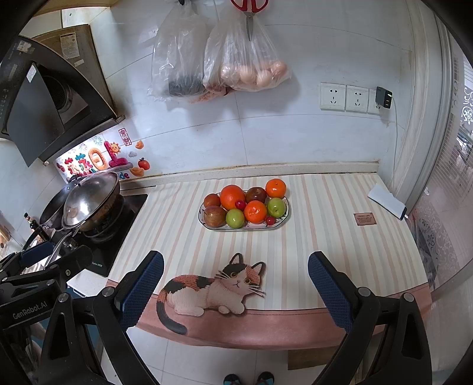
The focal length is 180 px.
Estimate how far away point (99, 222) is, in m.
0.52
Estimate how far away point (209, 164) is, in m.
0.69
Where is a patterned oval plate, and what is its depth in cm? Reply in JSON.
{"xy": [280, 221], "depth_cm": 49.8}
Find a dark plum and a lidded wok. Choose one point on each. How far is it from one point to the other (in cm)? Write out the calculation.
Dark plum: at (256, 194), depth ≈ 53.1 cm
Lidded wok: at (89, 201), depth ≈ 49.0 cm
Offset in the image plane ≈ 57.1 cm
Depth offset = 53.1 − 49.0 = 4.1 cm
Straight-line distance = √(offset in the image plane² + depth offset²) = √(57.1² + 4.1²) = 57.2 cm
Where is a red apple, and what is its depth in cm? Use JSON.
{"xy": [215, 215], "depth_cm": 50.1}
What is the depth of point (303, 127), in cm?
53.7
